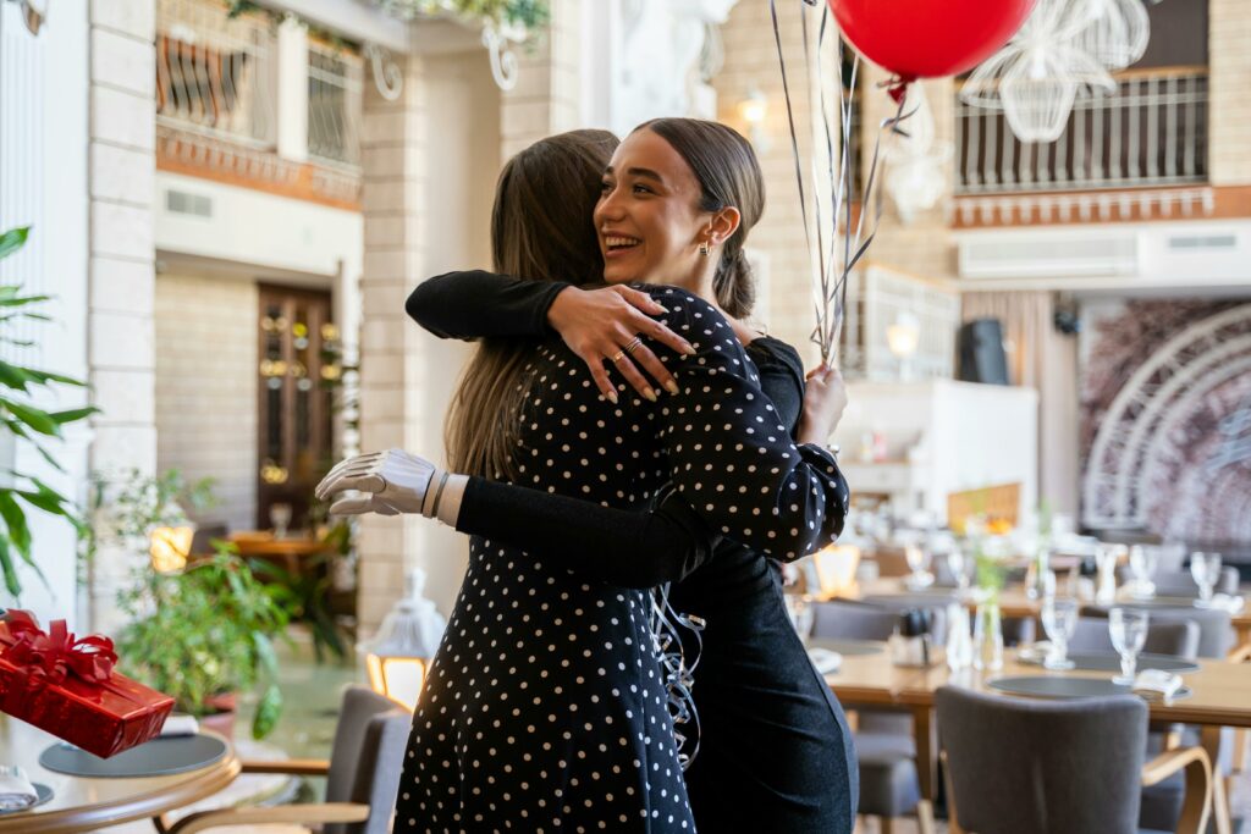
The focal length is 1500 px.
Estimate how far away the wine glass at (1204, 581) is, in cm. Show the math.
Edges: (1208, 552), (1203, 605)
Real size ≈ 20.5 cm
Size in pixels = √((1208 - 1203)² + (605 - 552)²) = 53 px
Depth = focal length · real size / size in pixels = 1500 · 20.5 / 53 = 580.2 cm
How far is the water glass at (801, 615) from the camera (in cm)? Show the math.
Edges: (791, 594), (805, 643)
Real size ≈ 13.0 cm
Size in pixels = √((805 - 791)² + (643 - 594)²) = 51 px
Depth = focal length · real size / size in pixels = 1500 · 13.0 / 51 = 382.4 cm
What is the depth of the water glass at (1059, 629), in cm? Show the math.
Edges: (1060, 599), (1057, 670)
Real size ≈ 19.7 cm
Size in pixels = √((1060 - 1057)² + (670 - 599)²) = 71 px
Depth = focal length · real size / size in pixels = 1500 · 19.7 / 71 = 416.2 cm
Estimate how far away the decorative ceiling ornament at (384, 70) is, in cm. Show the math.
Edges: (369, 45), (394, 101)
Real size ≈ 27.5 cm
Size in pixels = √((394 - 369)² + (101 - 45)²) = 61 px
Depth = focal length · real size / size in pixels = 1500 · 27.5 / 61 = 676.2 cm
